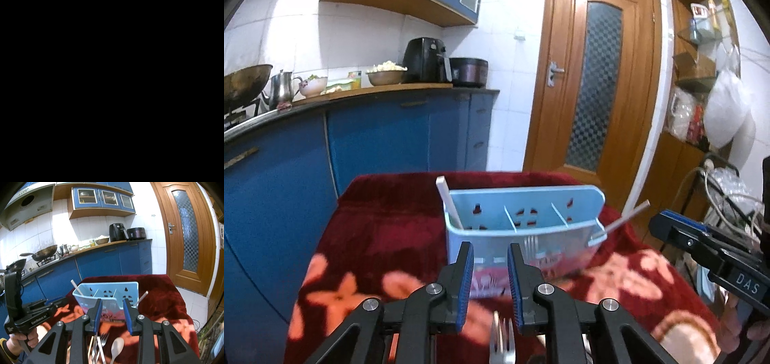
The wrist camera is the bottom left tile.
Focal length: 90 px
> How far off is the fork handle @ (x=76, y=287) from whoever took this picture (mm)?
262mm.
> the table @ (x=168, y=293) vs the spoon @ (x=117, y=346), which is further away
The table.
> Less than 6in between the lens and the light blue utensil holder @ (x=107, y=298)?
Nope.
